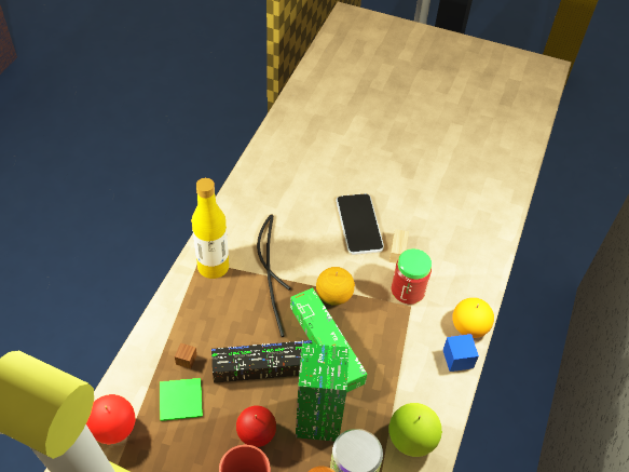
(1) Determine whether the jar at (411, 275) or the surface at (486, 200) is closer to the camera. Reply in plain English.
Solution: When the jar at (411, 275) and the surface at (486, 200) are compared by distance to the camera, the closer is the jar at (411, 275).
(2) depth check: the surface at (529, 291) vs the bottle at (209, 232), which is farther
Reply in plain English.
Solution: Checking the surface at (529, 291) against the bottle at (209, 232), the farther from the camera turns out to be the surface at (529, 291).
(3) Find the distance between the surface at (8, 375) and the camera. Reply in plain English.
Solution: The surface at (8, 375) appears at a camera distance of 2.7 feet.
(4) distance from camera to the tile at (180, 400)? Reply in plain English.
Solution: The z-distance from the camera to the tile at (180, 400) is 4.3 feet.
